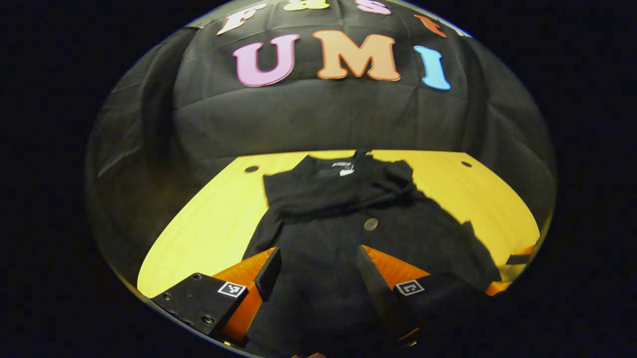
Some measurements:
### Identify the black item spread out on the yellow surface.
It is a black piece of clothing, laid out with its collar toward the far edge.

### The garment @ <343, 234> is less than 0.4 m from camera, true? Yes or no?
Yes.

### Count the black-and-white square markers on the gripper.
Two markers.

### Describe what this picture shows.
A fisheye view shows a gripper with orange fingers over a black garment on a yellow table, with colorful letters on a dark cloth backdrop behind it.

